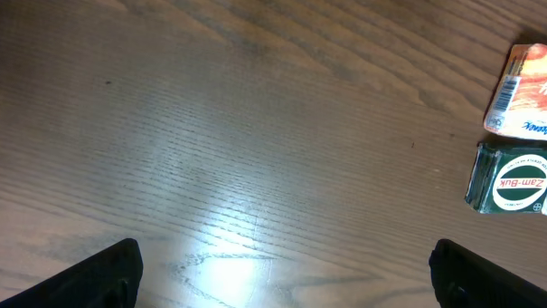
Move the end effector until it points at the orange pack — how far in each direction, sideways and vertical?
right: 202 mm and up: 14 mm

Tell me how much farther the gripper must advance to line up with the orange pack.
163 mm

